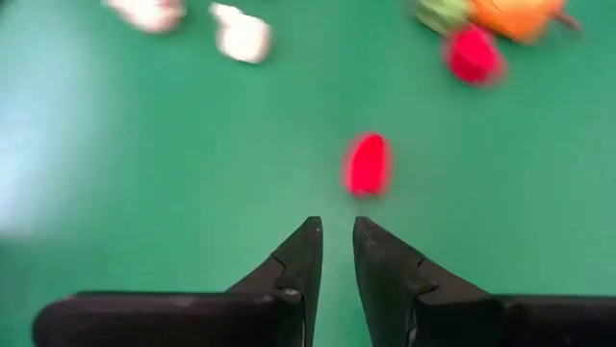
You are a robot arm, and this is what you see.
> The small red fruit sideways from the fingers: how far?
Right: 2.2 centimeters.
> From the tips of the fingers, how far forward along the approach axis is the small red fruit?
Approx. 7.1 centimeters.
